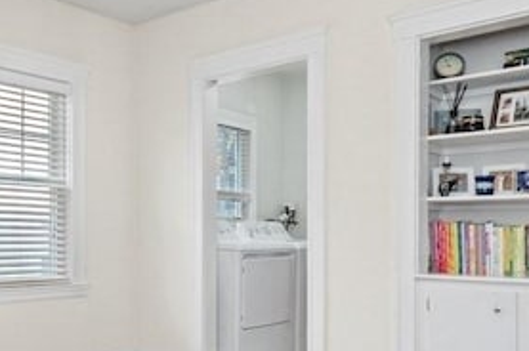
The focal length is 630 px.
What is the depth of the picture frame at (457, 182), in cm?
340.4
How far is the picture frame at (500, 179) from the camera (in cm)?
319.9
